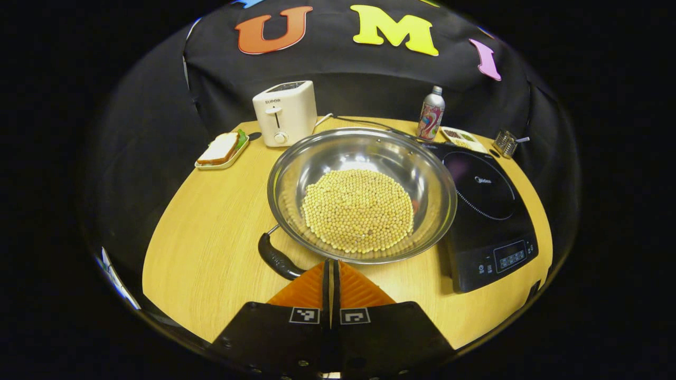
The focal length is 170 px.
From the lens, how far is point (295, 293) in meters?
0.09

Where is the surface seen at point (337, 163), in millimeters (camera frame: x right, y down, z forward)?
(2, -61, 302)

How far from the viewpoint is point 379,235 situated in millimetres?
221

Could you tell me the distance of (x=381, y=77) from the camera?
0.47 m

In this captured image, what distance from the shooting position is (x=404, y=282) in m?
0.18

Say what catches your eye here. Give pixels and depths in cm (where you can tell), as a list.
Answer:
- toaster (284, 113): 30.8 cm
- can (431, 113): 34.1 cm
- induction cooktop (488, 211)

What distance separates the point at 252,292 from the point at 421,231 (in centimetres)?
24.6

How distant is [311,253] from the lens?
0.699 feet

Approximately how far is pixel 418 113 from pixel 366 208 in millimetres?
571

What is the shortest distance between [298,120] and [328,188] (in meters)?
0.19

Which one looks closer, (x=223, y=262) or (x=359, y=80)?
(x=223, y=262)

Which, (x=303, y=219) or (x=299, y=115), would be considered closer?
(x=303, y=219)

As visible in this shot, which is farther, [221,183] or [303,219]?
[221,183]

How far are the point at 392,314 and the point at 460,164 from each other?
33.2cm

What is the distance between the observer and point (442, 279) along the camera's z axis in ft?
0.56

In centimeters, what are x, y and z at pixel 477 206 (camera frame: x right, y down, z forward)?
(22.6, 2.4, 20.1)

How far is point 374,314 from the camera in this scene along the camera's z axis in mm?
62

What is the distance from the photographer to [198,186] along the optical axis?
30.1cm
